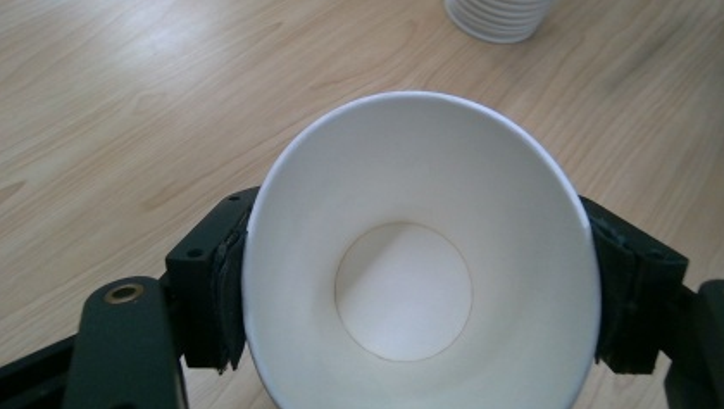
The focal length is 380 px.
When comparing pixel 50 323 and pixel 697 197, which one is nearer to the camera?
pixel 50 323

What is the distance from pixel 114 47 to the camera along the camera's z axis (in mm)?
232

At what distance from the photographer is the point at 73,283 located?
0.554 feet

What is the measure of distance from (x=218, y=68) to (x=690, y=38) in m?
0.356

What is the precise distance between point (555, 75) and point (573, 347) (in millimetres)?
240

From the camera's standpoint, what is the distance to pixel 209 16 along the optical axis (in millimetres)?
252

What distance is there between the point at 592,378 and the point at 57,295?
0.247 m

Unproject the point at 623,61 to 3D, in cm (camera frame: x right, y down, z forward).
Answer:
(19.2, -10.5, 27.3)

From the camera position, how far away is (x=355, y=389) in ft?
0.280

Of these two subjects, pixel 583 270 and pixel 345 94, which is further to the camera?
pixel 345 94

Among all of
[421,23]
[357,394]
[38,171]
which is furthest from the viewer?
[421,23]

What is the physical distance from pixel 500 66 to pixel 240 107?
0.175 metres

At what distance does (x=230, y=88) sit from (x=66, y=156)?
0.093 m

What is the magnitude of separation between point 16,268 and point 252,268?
6.50 inches

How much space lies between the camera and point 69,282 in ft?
0.555

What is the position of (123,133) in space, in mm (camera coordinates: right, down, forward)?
(-132, -39, 206)

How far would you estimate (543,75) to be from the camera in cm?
25.8

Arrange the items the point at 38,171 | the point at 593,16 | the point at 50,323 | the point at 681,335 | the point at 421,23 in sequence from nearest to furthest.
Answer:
1. the point at 681,335
2. the point at 50,323
3. the point at 38,171
4. the point at 421,23
5. the point at 593,16

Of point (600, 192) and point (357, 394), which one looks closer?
point (357, 394)

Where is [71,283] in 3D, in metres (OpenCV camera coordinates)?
(-0.132, 0.036, 0.169)

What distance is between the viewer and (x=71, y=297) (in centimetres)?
16.6

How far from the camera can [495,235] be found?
0.316 feet

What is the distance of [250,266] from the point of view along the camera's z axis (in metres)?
0.075
